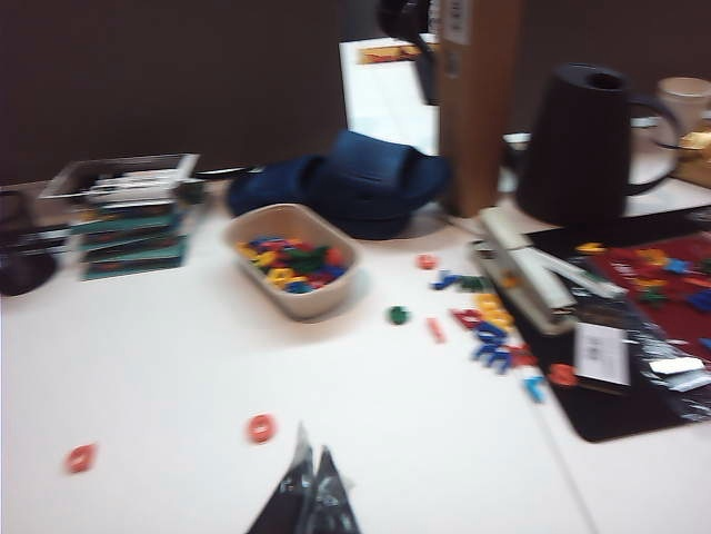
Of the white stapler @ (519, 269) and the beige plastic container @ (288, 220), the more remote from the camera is the beige plastic container.
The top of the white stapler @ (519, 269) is 2.4 inches above the tabletop.
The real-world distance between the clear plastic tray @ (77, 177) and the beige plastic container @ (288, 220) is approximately 11.7 inches.
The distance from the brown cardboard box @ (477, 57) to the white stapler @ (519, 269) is 9.3 inches.
